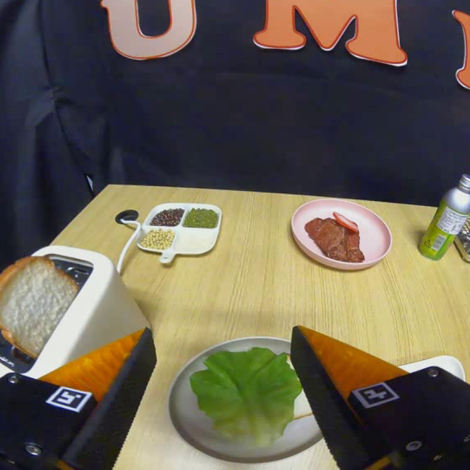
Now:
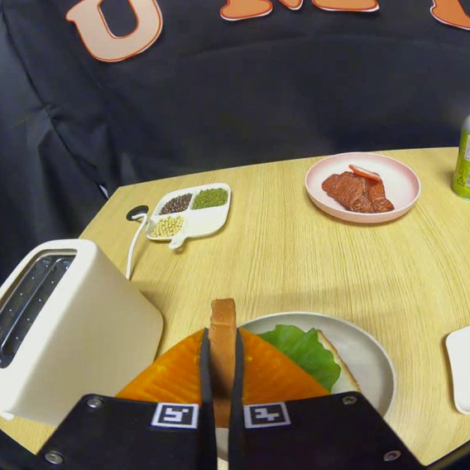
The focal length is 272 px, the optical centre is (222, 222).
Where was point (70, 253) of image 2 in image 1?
[85, 264]
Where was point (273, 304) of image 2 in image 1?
[249, 329]
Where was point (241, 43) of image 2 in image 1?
[262, 71]
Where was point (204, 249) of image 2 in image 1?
[191, 267]
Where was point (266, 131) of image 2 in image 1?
[263, 159]
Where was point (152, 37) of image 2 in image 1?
[180, 45]
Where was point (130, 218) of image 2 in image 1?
[119, 221]
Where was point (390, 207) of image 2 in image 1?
[361, 258]
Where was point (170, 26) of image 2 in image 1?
[200, 38]
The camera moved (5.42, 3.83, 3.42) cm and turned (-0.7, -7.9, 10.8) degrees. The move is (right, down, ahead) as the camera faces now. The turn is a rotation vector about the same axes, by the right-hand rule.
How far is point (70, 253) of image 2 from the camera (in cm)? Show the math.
Same point in image 1: (85, 264)
Lens distortion: too large to triangulate
Depth by eye ≈ 22.5 cm
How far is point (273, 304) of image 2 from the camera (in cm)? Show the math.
Same point in image 1: (249, 329)
Lens distortion: too large to triangulate
Depth by eye ≈ 31.0 cm
